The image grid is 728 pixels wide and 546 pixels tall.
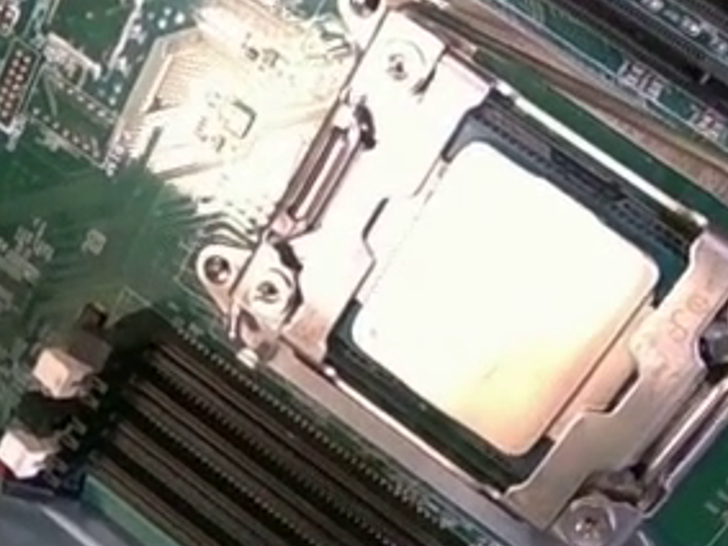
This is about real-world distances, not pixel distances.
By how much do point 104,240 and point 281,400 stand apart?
47mm

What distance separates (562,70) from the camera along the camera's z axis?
163 mm

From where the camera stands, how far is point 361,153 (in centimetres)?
17.3

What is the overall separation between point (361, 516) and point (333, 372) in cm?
2.9

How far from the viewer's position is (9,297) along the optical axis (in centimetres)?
21.3

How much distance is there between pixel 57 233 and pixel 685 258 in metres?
0.121

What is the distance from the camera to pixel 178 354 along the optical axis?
7.70 inches

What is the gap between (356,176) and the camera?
0.174m

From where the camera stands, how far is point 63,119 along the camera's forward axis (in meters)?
0.200

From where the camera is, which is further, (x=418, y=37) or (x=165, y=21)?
(x=165, y=21)

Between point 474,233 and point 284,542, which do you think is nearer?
point 474,233

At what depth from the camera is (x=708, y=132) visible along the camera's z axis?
15.8cm

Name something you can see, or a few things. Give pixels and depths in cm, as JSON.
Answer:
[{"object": "green motherboard", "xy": [158, 52], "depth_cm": 19.0}, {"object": "cpu", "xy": [490, 289], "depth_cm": 16.8}]

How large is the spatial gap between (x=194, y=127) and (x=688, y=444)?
0.341 feet

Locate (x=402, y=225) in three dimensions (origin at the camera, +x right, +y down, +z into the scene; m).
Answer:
(0.007, -0.008, 0.172)

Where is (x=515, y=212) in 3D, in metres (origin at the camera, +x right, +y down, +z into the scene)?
(0.025, -0.010, 0.164)

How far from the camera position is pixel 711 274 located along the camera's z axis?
155mm

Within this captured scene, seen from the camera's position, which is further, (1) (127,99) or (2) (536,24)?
(1) (127,99)
